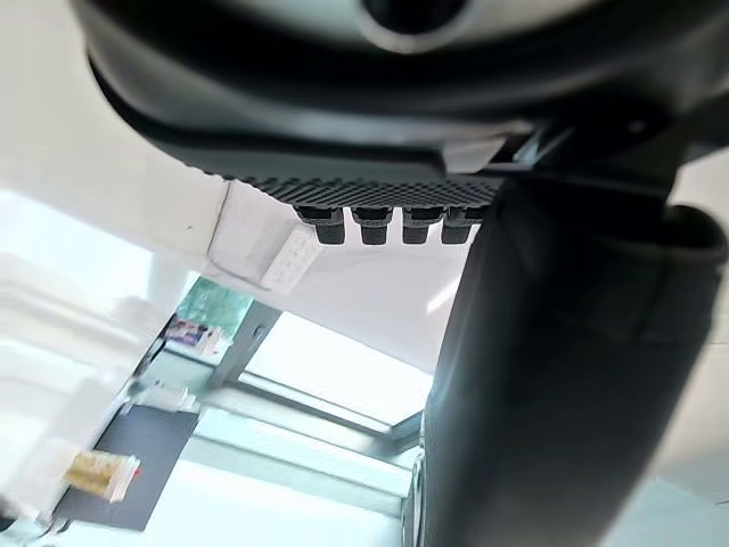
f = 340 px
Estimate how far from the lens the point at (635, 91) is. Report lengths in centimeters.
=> 4.1 cm.
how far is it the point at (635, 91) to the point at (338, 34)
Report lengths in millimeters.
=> 36 mm.
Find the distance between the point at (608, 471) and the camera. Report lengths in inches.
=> 2.0 in.
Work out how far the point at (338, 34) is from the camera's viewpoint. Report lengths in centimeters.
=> 3.7 cm.
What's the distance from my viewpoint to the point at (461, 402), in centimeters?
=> 6.0 cm.
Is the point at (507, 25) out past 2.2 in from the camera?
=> No.
